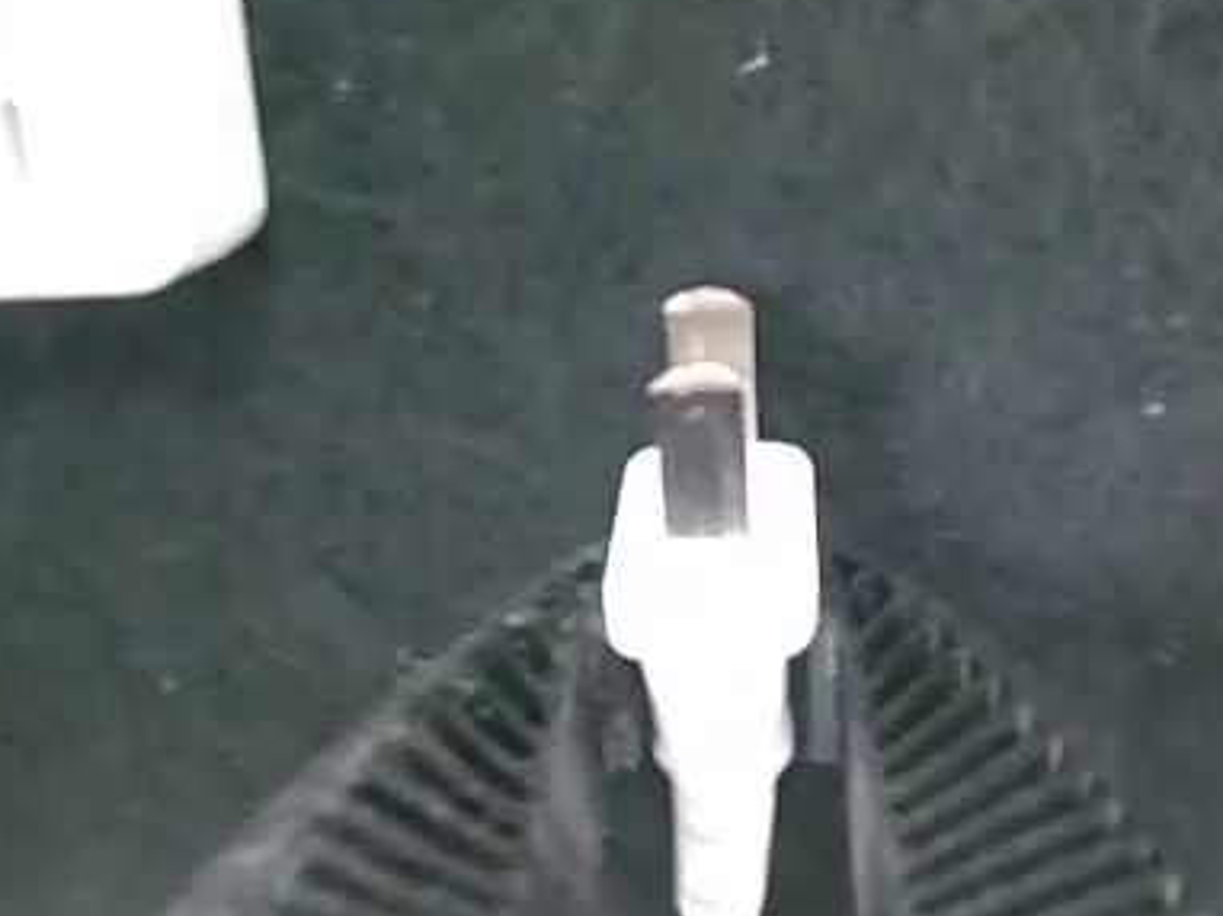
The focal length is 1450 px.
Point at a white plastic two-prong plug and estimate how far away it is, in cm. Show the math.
Location: (715, 526)
Edge pixels: (606, 611), (818, 611)
Size in pixels = 818 − 606 = 212 px
Physical size ≈ 1.6 cm
Distance from the camera = focal length × physical size ÷ size in pixels = 1450 × 1.6 ÷ 212 = 10.9 cm
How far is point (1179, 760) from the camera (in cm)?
12.9
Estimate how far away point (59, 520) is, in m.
0.116
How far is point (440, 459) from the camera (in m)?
0.117
